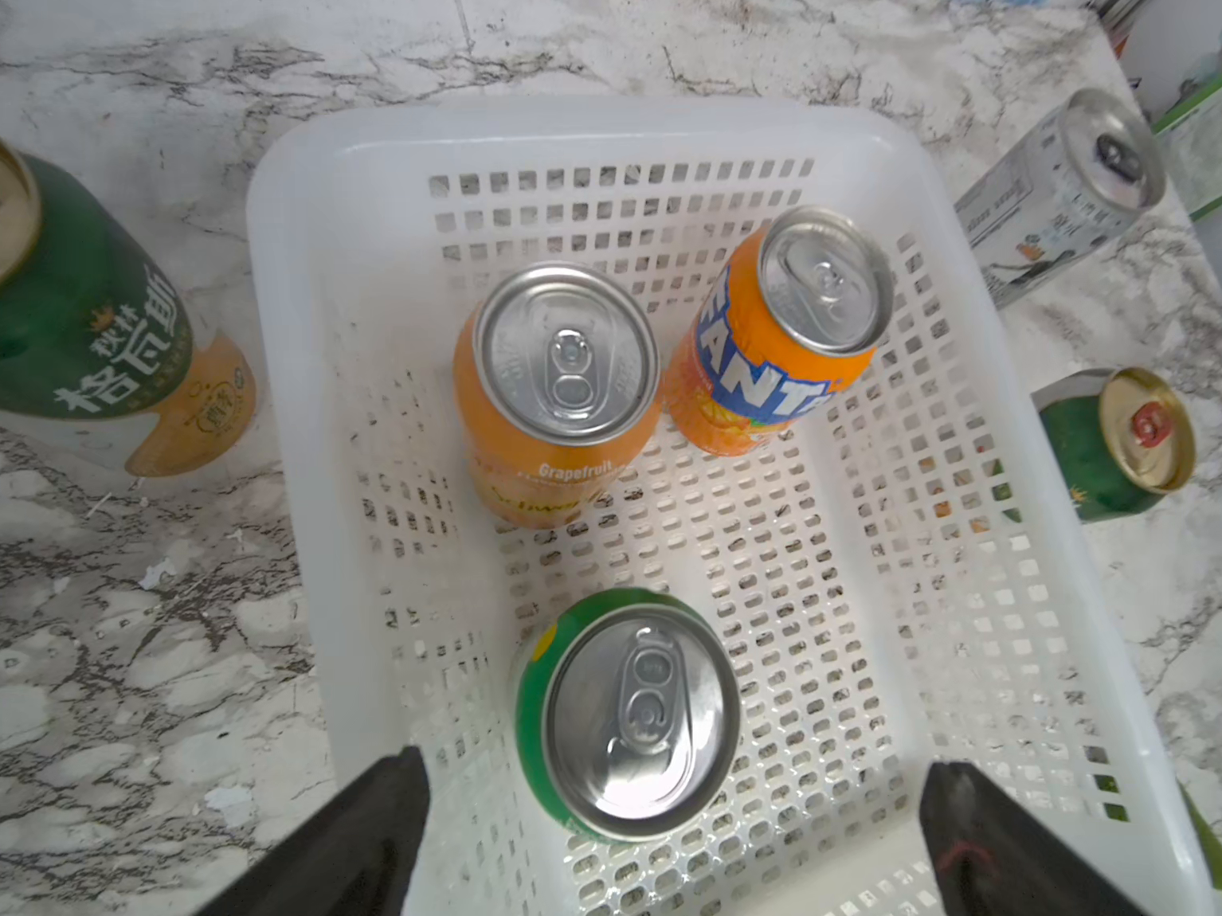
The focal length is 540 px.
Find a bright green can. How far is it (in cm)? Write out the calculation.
Pixel: (625, 692)
Edge pixels: (515, 715), (739, 715)
Size in the image = 739 - 515 = 224 px
Real size ≈ 6.0 cm
Distance from the camera = focal length × real size / size in the image = 540 × 6.0 / 224 = 14.5 cm
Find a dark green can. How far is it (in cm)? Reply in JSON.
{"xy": [1114, 416], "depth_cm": 23.0}
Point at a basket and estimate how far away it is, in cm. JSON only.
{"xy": [880, 559], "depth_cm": 27.8}
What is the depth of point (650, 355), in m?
0.16
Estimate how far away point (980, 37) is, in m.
0.46
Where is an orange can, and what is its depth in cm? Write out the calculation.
Pixel: (556, 360)
Edge pixels: (459, 412), (659, 374)
Size in the image = √((659 - 459)² + (412 - 374)²) = 204 px
Real size ≈ 5.8 cm
Distance from the camera = focal length × real size / size in the image = 540 × 5.8 / 204 = 15.4 cm
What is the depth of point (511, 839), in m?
0.21
